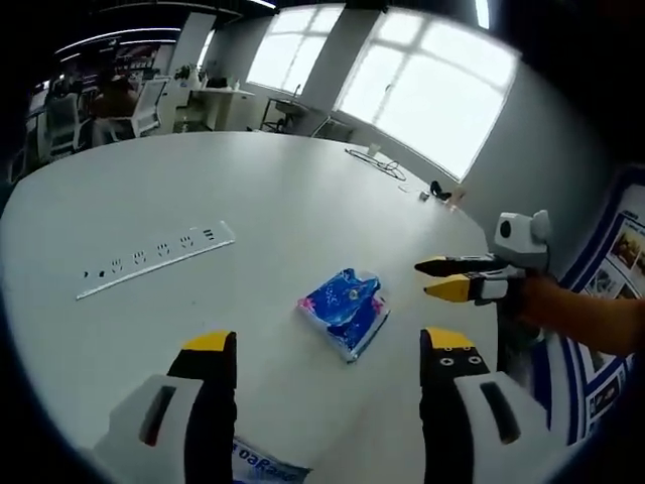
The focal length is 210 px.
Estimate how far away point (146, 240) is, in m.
0.240
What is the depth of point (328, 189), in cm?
62.7
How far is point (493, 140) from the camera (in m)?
1.386
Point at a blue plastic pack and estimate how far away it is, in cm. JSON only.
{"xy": [348, 308], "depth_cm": 27.9}
